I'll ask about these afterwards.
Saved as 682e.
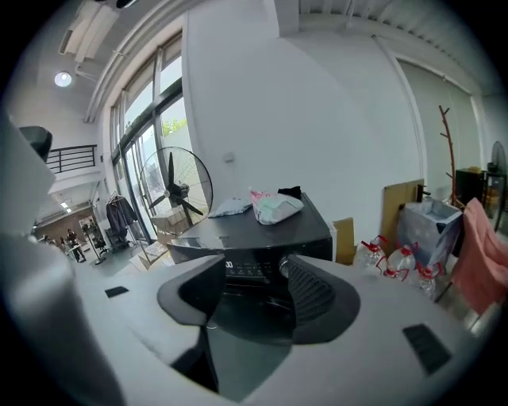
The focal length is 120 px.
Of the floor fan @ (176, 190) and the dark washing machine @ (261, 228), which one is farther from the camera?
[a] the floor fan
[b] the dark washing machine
a
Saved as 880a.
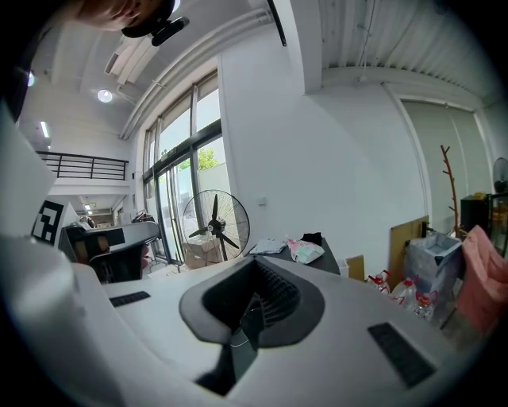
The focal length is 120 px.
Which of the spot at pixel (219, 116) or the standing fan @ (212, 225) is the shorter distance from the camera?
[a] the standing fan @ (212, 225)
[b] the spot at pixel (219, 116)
a
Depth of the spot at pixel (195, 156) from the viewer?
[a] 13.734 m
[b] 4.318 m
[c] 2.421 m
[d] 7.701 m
c
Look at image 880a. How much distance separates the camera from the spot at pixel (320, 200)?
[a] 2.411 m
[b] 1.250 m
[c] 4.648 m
b
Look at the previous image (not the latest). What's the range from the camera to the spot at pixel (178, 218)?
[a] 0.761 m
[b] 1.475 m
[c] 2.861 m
b
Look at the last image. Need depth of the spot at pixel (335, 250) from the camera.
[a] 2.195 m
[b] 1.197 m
b
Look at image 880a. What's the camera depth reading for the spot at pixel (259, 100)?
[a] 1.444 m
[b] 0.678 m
a
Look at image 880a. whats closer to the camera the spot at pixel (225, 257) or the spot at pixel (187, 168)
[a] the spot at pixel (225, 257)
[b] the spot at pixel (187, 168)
a
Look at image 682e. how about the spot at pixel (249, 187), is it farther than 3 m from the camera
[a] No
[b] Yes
a
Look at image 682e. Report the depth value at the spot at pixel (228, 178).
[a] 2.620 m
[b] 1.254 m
b
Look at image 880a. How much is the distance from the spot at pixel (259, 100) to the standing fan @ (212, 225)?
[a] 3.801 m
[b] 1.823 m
b
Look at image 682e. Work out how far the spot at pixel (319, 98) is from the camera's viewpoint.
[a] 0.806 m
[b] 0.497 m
a
